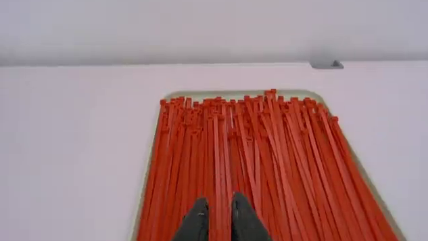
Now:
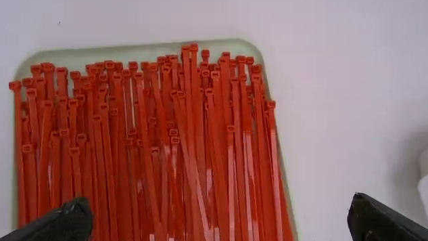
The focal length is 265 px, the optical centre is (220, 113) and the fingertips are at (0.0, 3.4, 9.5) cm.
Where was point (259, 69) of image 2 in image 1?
[321, 105]
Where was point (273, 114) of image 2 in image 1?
[337, 123]
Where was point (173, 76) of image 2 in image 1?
[260, 105]
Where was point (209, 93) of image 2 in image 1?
[287, 113]
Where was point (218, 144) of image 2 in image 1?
[297, 139]
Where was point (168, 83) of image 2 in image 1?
[256, 108]
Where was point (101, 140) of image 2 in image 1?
[212, 128]
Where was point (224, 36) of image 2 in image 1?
[292, 89]
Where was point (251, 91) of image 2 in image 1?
[317, 115]
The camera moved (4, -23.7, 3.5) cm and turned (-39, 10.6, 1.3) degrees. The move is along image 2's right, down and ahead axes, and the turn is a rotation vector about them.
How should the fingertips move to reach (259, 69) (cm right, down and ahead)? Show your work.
In image 1: (321, 105)
Lens distortion: small
Corrected for the turn = (321, 105) rotated by (39, -10.6, -1.3) degrees = (285, -110)
Shift in y = -110 - 69 = -179 px
Pixels from centre = -110 - 113 = -223 px
Depth = (focal length * move down - pixels from centre * move ahead) / shift = (265 * (-23.7) - (-223) * 3.5) / (-179) = (-6280.5 - (-780.5)) / (-179) = -5500 / (-179) = 30.7 cm
Right of the camera = (x - centre x) * depth / focal length = (259 - 220) * 30.7 / 265 = 4.5 cm
Down from the camera = (y - centre y) * depth / focal length = (69 - 113) * 30.7 / 265 = -5.1 cm
Offset = (right, down, depth) - fingertips = (4.5, -5.1, 30.7) - (0.0, 3.4, 9.5) = (4.5, -8.5, 21.2) cm
Between the fingers? no
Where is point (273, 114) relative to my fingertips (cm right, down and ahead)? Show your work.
In image 1: (337, 123)
Lens distortion: small
Corrected for the turn = (337, 123) rotated by (39, -10.6, -1.3) degrees = (299, -82)
Shift in y = -82 - 114 = -196 px
Pixels from centre = -82 - 113 = -195 px
Depth = (focal length * move down - pixels from centre * move ahead) / shift = (265 * (-23.7) - (-195) * 3.5) / (-196) = (-6280.5 - (-682.5)) / (-196) = -5598 / (-196) = 28.6 cm
Right of the camera = (x - centre x) * depth / focal length = (273 - 220) * 28.6 / 265 = 5.7 cm
Down from the camera = (y - centre y) * depth / focal length = (114 - 113) * 28.6 / 265 = 0.1 cm
Offset = (right, down, depth) - fingertips = (5.7, 0.1, 28.6) - (0.0, 3.4, 9.5) = (5.7, -3.3, 19.1) cm
Between the fingers? no
